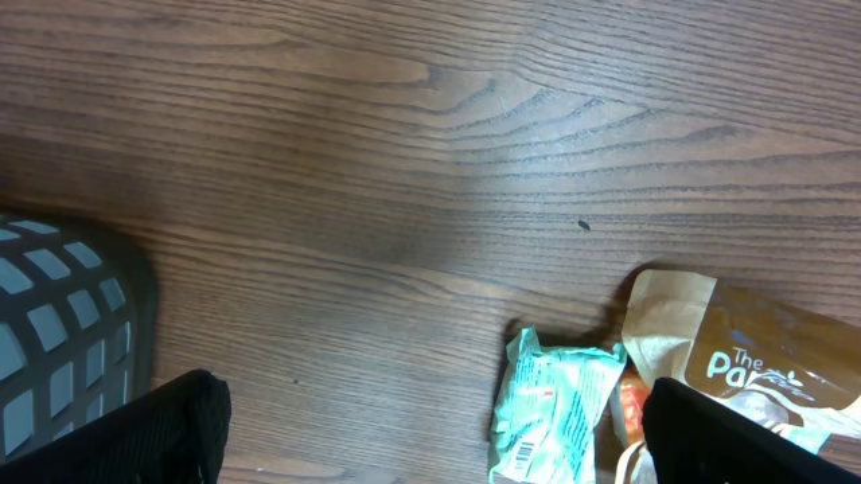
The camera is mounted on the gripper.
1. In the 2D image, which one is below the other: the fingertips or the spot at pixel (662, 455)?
The spot at pixel (662, 455).
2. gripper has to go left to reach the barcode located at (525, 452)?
No.
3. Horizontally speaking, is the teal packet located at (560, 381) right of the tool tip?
Yes.
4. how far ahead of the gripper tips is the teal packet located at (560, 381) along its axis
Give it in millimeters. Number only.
131
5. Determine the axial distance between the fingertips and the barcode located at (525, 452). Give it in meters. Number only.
0.126
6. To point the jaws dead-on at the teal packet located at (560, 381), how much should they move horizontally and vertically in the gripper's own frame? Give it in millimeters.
right: 78, down: 120
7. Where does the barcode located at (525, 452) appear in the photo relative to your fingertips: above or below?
Below.
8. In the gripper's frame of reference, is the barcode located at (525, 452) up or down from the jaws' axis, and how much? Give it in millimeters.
down: 177
